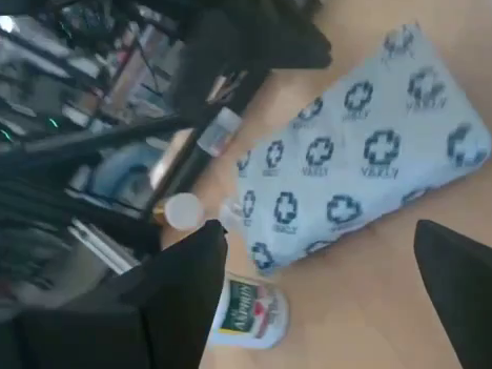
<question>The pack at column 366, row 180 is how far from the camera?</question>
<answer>Approx. 210 millimeters.</answer>
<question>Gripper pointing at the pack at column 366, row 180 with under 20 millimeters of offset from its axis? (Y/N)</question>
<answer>N.</answer>
